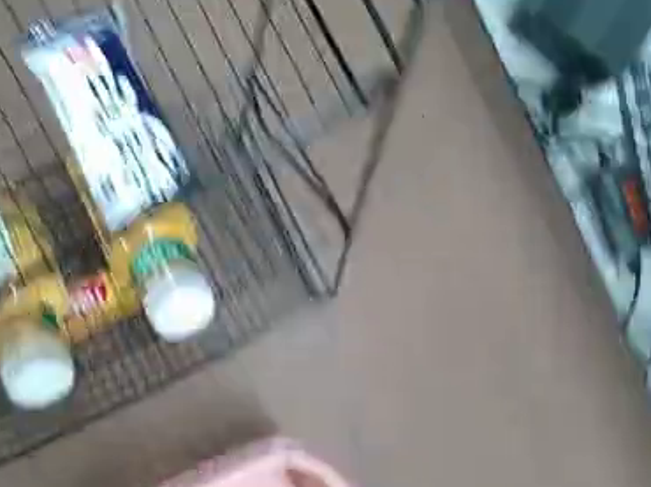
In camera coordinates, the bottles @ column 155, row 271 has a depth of 15.4 inches.
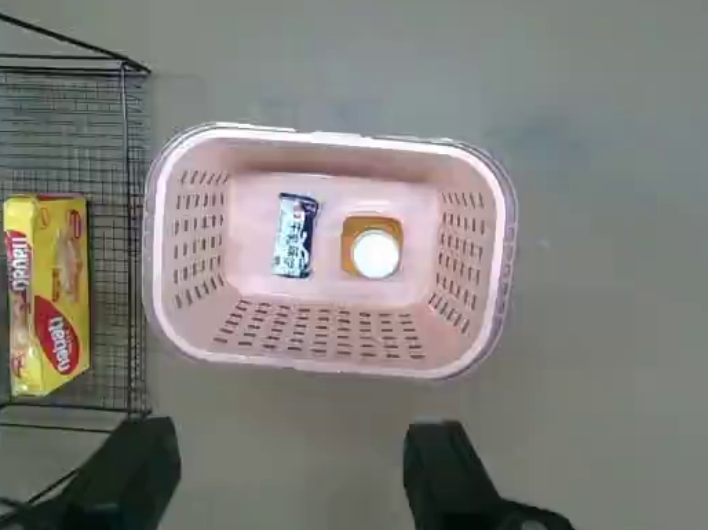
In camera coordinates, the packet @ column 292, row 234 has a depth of 22.6 inches.
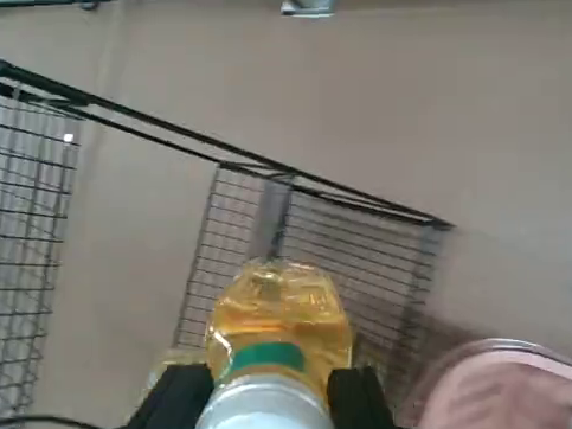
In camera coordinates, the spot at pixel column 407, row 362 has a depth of 18.7 inches.
